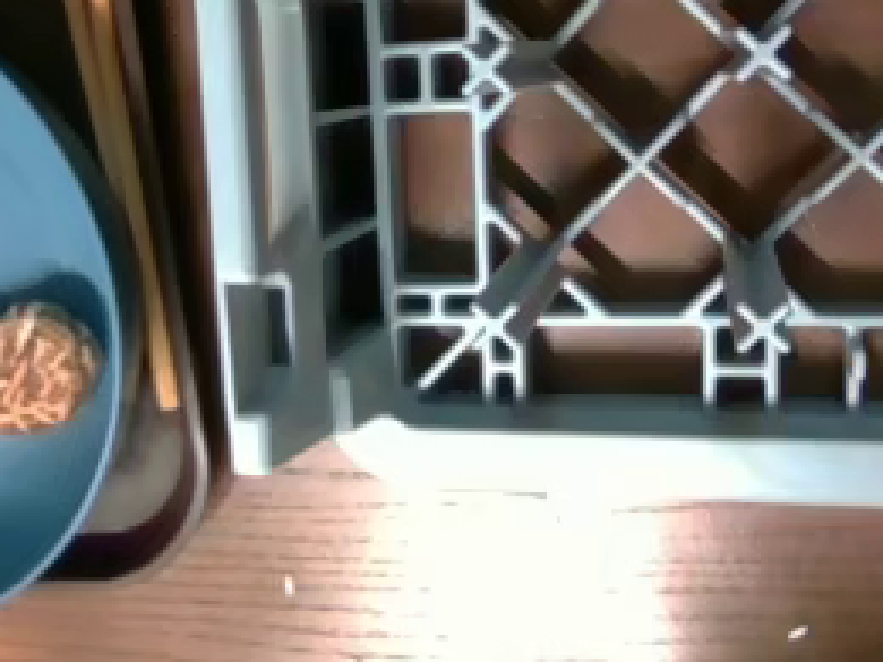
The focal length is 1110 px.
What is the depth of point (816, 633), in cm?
31.8
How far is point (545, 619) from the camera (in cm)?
34.1
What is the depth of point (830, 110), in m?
0.288
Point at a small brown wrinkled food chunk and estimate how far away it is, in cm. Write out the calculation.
Pixel: (15, 368)
Opposite edges: (3, 315), (26, 428)
Span in pixels = sqrt((26 - 3)^2 + (428 - 315)^2) = 115 px
Real span: about 3.7 cm
Depth = focal length * real span / span in pixels = 1110 * 3.7 / 115 = 35.7 cm
